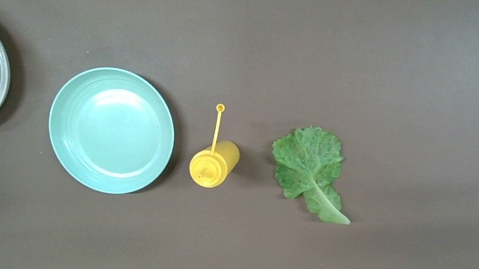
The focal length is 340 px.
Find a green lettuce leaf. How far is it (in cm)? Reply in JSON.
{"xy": [307, 155], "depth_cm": 54.1}
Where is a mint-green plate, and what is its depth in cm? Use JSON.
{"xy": [111, 131], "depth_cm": 54.9}
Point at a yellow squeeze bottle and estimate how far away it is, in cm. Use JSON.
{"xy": [212, 164], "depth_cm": 40.9}
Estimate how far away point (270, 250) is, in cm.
58.9
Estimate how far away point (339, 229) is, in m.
0.581
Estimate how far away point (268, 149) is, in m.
0.558
